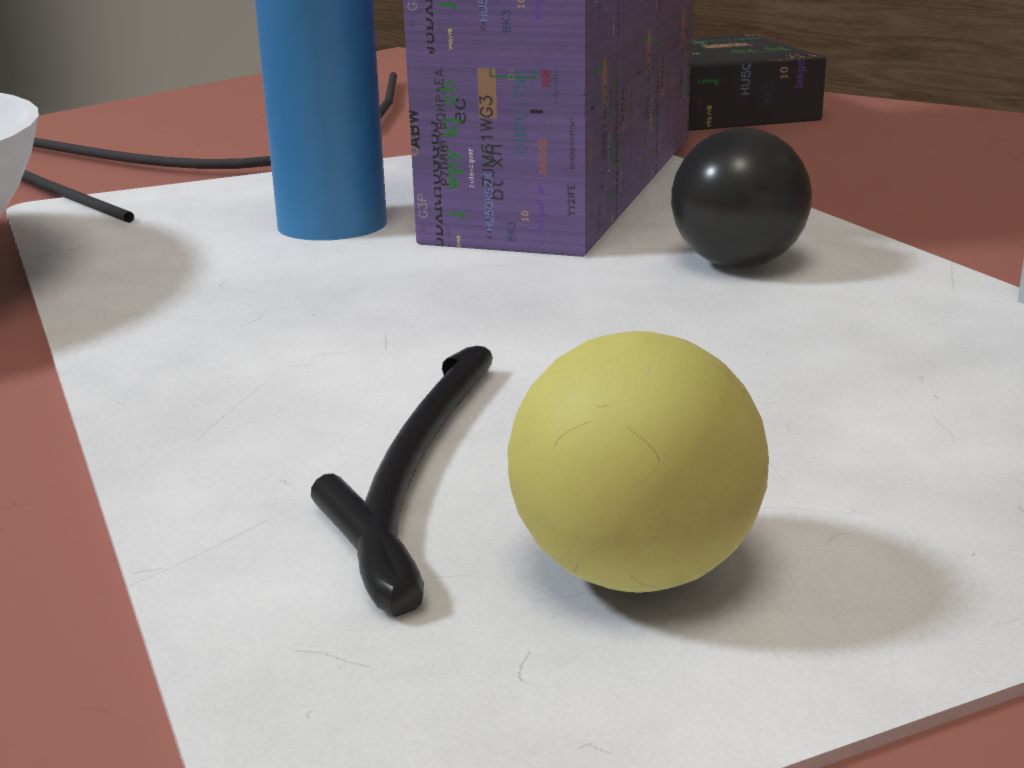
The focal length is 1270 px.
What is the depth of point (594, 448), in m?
0.190
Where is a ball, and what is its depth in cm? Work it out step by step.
Position in the image: (638, 461)
Edges: (508, 461), (768, 461)
Size in the image = 768 - 508 = 260 px
Actual size ≈ 4.1 cm
Distance from the camera = focal length · actual size / size in the image = 1270 · 4.1 / 260 = 20.0 cm
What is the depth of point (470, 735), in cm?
18.0
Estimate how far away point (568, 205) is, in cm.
37.7
